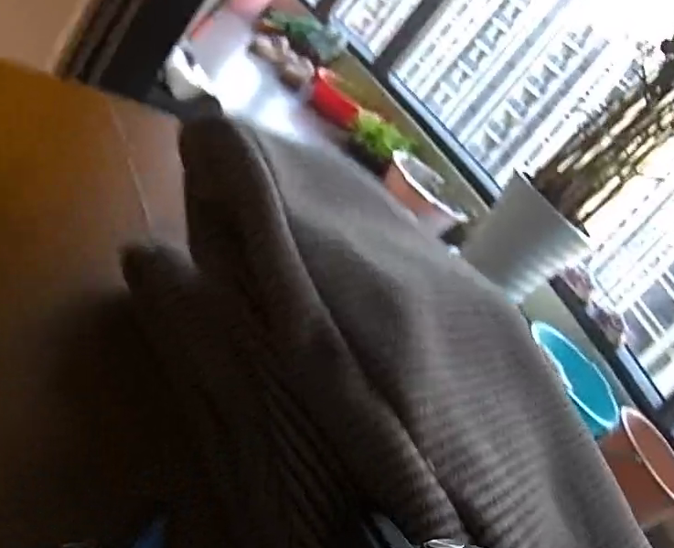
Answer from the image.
Question: I'm wondering how far the shirt at (375, 350) is from the point at (103, 197). (in millimeters) Digits only.
Answer: 183

Question: Which lies at a shorter distance from the camera: the point at (411, 115) or the shirt at (375, 350)?
Answer: shirt at (375, 350)

Question: please estimate depth for the point at (103, 197)
(in millimeters) Digits only.
Answer: 290

Question: Check the photo: how much farther is the point at (331, 98) than the point at (668, 378) (millimeters)? Digits only.
Answer: 779

Question: The point at (315, 389) closer than 91mm to the lens? True or false?
Answer: False

Question: How much distance separates the camera from the point at (159, 118) (millimeters)? Digits only.
Answer: 386

Question: Camera distance of the point at (463, 12) (millimeters)? Digits only.
Answer: 2890

Question: How far do you reckon the point at (331, 98) is from the point at (315, 389) (millimeters)? Digits only.
Answer: 2694

